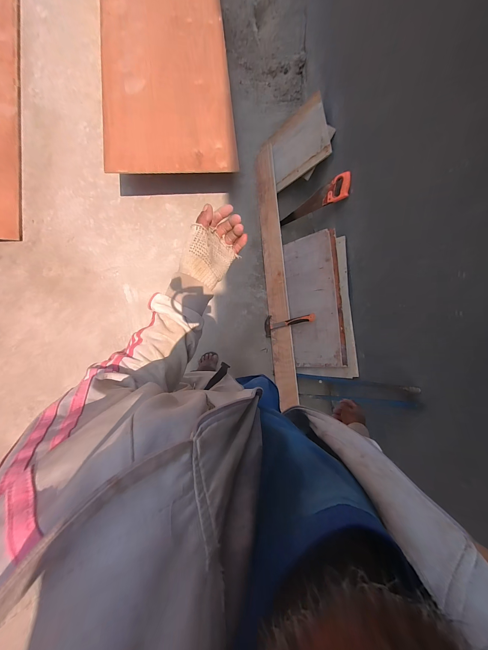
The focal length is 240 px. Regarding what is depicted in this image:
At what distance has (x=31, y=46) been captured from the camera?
167.5cm

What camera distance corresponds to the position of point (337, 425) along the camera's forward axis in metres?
0.31

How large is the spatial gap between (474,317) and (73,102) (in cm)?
246.8

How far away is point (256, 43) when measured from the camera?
177.1 cm

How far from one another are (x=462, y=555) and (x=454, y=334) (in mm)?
714

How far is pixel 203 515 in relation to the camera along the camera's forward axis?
12.9cm

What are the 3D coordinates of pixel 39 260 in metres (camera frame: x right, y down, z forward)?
(-1.205, -0.382, 1.435)

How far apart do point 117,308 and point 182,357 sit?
3.952 feet

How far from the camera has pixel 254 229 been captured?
62.01 inches

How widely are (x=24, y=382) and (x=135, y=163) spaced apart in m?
1.32

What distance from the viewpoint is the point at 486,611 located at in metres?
0.15

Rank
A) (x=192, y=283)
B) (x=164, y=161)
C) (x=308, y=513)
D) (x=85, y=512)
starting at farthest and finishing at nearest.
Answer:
(x=164, y=161), (x=192, y=283), (x=308, y=513), (x=85, y=512)

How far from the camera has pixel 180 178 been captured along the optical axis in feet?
5.11

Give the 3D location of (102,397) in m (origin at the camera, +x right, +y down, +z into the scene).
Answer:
(-0.159, 0.082, 0.273)

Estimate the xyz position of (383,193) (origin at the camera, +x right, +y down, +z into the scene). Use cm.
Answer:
(60.6, -57.1, 105.9)

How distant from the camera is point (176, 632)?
100 millimetres

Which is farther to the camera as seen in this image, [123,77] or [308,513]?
[123,77]

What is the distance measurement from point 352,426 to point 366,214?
0.97m

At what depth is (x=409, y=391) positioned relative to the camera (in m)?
0.86

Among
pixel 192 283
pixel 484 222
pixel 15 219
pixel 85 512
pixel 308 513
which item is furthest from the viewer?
pixel 15 219

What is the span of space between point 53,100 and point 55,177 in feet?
1.88

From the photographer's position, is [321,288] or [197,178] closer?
[321,288]
